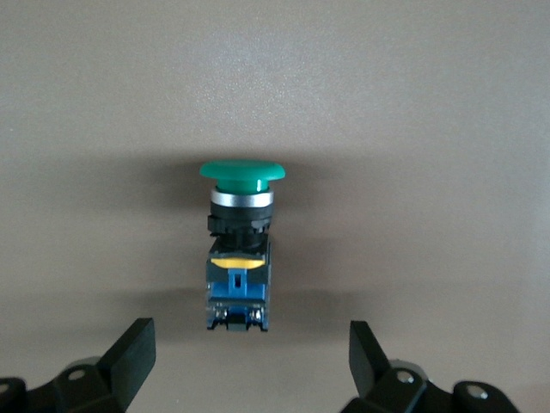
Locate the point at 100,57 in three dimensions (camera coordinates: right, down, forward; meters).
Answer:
(-0.086, -0.073, 0.160)

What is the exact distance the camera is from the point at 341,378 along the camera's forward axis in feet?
0.664

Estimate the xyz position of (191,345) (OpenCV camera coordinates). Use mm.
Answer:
(-50, 81, 194)

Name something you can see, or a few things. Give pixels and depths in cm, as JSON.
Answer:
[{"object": "button", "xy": [238, 258], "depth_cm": 14.5}]

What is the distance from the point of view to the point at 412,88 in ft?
0.551

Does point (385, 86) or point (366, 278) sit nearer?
point (385, 86)

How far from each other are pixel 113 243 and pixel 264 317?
0.092 meters

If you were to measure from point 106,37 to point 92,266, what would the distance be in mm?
118

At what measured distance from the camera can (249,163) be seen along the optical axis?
15.9cm

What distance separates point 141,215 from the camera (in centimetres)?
17.7

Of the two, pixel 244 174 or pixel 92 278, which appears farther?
pixel 92 278

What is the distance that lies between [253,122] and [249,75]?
0.90 inches

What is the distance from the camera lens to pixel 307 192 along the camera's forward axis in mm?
177

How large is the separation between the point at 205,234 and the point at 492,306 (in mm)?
173

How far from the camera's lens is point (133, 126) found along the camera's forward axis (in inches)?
6.59

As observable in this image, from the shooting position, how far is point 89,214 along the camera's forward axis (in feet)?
0.577

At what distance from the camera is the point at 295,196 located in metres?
0.178
